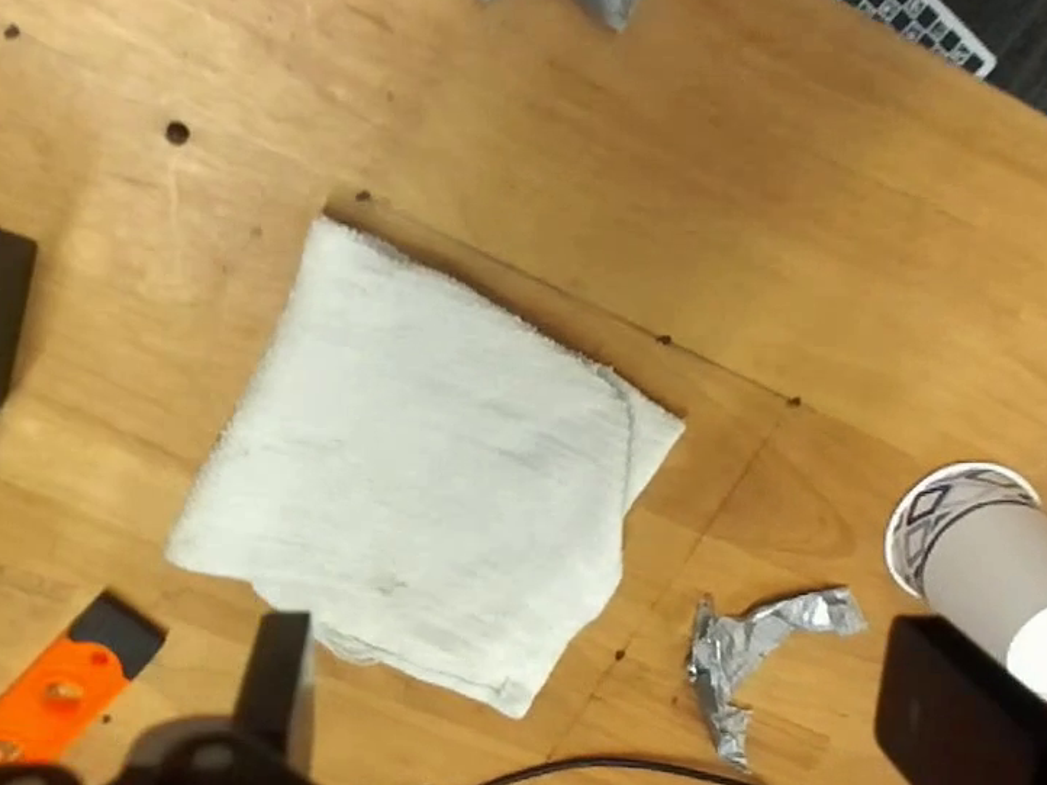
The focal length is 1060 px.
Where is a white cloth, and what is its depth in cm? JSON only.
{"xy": [437, 456], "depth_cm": 47.0}
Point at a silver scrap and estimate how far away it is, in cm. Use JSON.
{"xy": [734, 640], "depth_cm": 52.8}
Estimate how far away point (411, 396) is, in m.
0.45
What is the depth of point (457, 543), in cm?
49.2
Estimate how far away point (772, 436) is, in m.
0.48
